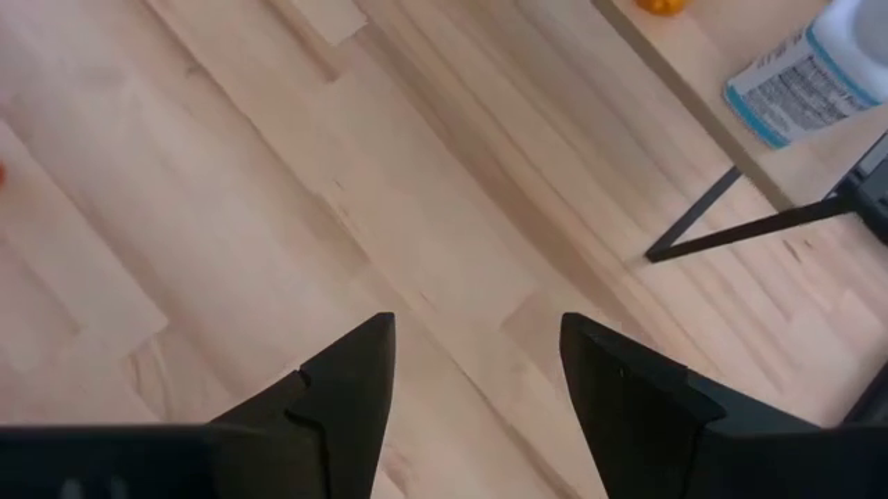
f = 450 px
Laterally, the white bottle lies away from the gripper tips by 0.167 m right.
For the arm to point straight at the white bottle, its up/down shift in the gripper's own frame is 0.058 m up.
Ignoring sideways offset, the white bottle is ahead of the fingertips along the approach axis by 0.128 m.
